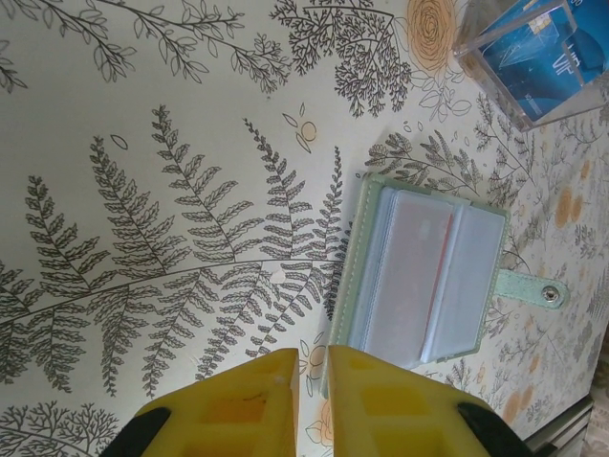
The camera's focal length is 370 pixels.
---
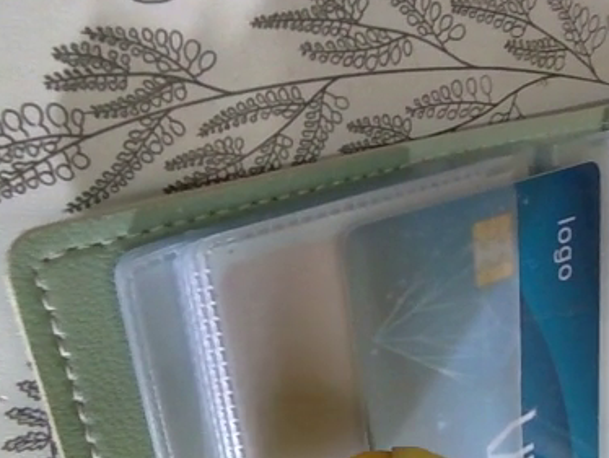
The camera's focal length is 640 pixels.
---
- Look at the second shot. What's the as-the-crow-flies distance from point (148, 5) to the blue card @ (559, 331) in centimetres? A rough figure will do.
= 9
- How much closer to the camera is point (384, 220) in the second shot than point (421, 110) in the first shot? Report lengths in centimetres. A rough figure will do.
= 8
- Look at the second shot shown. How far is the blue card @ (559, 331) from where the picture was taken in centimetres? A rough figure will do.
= 12
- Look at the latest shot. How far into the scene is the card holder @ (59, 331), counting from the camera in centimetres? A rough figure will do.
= 8
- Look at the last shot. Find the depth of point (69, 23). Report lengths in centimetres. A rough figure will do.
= 8
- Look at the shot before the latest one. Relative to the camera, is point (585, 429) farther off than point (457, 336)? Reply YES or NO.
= YES
